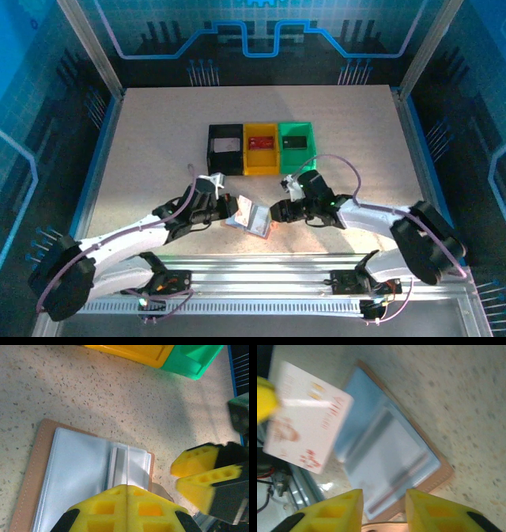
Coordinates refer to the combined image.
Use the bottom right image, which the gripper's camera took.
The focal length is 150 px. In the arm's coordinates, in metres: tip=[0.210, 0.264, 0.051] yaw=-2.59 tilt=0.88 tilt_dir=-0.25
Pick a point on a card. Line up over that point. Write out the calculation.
Card: at (304, 419)
Where the gripper would land: (414, 488)
Gap right in the picture ≈ -0.070 m
Gap up in the picture ≈ 0.057 m
Picture right, in the arm's axes = (cos(yaw), sin(yaw)) = (cos(-2.59), sin(-2.59)) = (-0.852, -0.524)
Picture up, in the arm's axes = (-sin(yaw), cos(yaw)) = (0.524, -0.852)
Move = gap right × picture right + gap up × picture up = -0.070 × (-0.852, -0.524) + 0.057 × (0.524, -0.852) = (0.090, -0.012) m
Target = tip + move = (0.210, 0.264) + (0.090, -0.012) = (0.300, 0.252) m
Distance to move = √(0.090² + (-0.012)²) = 0.091 m
Lined up to begin with (within 0.02 m)? 0.091 ≥ 0.02, so no
